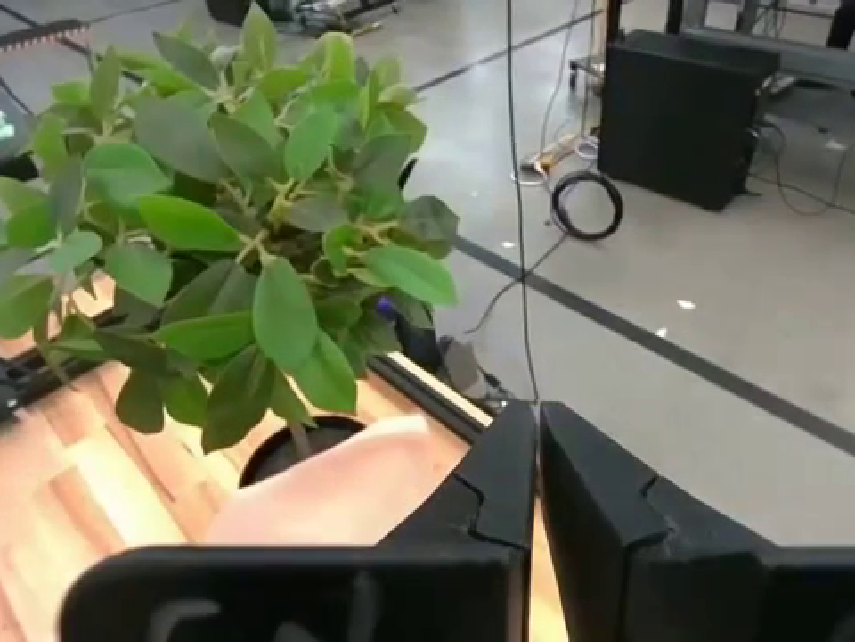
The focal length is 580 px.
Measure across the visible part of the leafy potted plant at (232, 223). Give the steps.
True size ≈ 20.3 cm
Endpoints: (51, 103), (392, 330)
Apparent size = √((392 − 51)² + (330 − 103)²) = 410 px
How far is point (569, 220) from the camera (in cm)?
244.4
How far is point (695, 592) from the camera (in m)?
0.05
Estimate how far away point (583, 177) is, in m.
2.43
